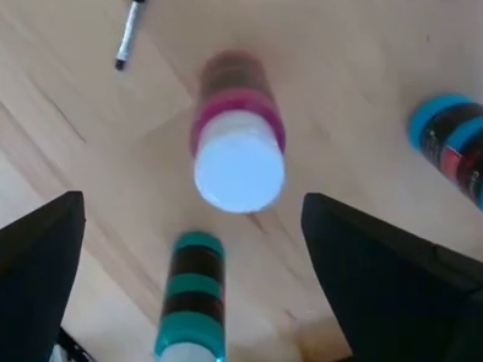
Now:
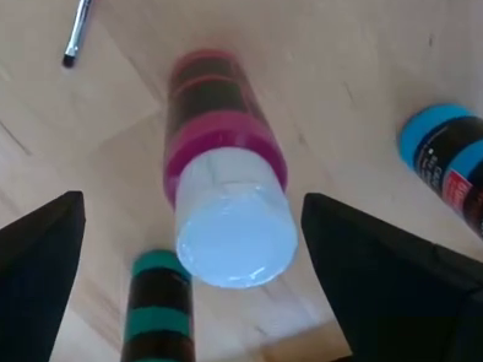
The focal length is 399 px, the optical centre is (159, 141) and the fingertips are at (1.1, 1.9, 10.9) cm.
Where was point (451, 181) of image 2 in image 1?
[447, 155]
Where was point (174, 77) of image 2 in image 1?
[204, 76]
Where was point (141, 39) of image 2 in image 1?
[178, 45]
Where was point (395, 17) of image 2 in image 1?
[394, 19]
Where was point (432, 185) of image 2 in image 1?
[433, 162]
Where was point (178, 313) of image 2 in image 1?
[211, 280]
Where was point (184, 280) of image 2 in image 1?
[217, 255]
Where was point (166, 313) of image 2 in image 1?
[200, 278]
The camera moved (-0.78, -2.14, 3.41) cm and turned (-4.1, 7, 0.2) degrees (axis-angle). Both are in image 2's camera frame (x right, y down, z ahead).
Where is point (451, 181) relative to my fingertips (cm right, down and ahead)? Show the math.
In image 1: (447, 155)
Lens distortion: small
Without the rotation = (447, 155) rotated by (4.1, -7, -0.2) degrees = (379, 126)
Disparity in x = 379 - 451 = -72 px
Pixels from centre = 379 - 159 = 220 px
Depth = (focal length × move right - pixels from centre × move ahead) / disparity = (399 × (-0.78) - 220 × 3.41) / (-72) = (-311.22 - 750.2) / (-72) = -1061.42 / (-72) = 14.7 cm
Right of the camera = (x - centre x) × depth / focal length = (451 - 159) × 14.7 / 399 = 10.8 cm
Down from the camera = (y - centre y) × depth / focal length = (181 - 141) × 14.7 / 399 = 1.5 cm
From the fingertips = (right, down, depth) - fingertips = (10.8, 1.5, 14.7) - (1.1, 1.9, 10.9) = (9.7, -0.4, 3.8) cm
Between the fingers? no
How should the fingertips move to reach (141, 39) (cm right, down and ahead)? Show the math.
In image 1: (178, 45)
Lens distortion: small
Without the rotation = (178, 45) rotated by (4.1, -7, -0.2) degrees = (129, 14)
Disparity in y = 14 - 39 = -25 px
Pixels from centre = 14 - 141 = -127 px
Depth = (focal length × move down - pixels from centre × move ahead) / disparity = (399 × (-2.14) - (-127) × 3.41) / (-25) = (-853.86 - (-433.07)) / (-25) = -420.79 / (-25) = 16.8 cm
Right of the camera = (x - centre x) × depth / focal length = (141 - 159) × 16.8 / 399 = -0.8 cm
Down from the camera = (y - centre y) × depth / focal length = (39 - 141) × 16.8 / 399 = -4.3 cm
From the fingertips = (right, down, depth) - fingertips = (-0.8, -4.3, 16.8) - (1.1, 1.9, 10.9) = (-1.9, -6.2, 5.9) cm
Between the fingers? no
